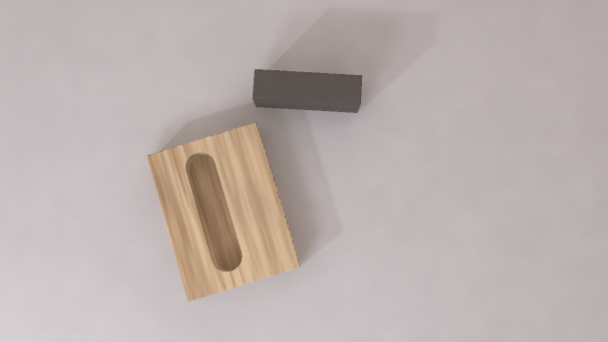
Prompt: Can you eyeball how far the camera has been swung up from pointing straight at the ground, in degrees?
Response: 6

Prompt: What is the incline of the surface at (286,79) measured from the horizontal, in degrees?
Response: 0

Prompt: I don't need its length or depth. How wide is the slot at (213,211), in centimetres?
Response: 2

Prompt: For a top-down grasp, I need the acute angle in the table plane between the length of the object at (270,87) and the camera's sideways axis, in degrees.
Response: 4

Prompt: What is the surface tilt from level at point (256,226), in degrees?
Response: 0

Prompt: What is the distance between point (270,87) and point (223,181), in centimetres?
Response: 7

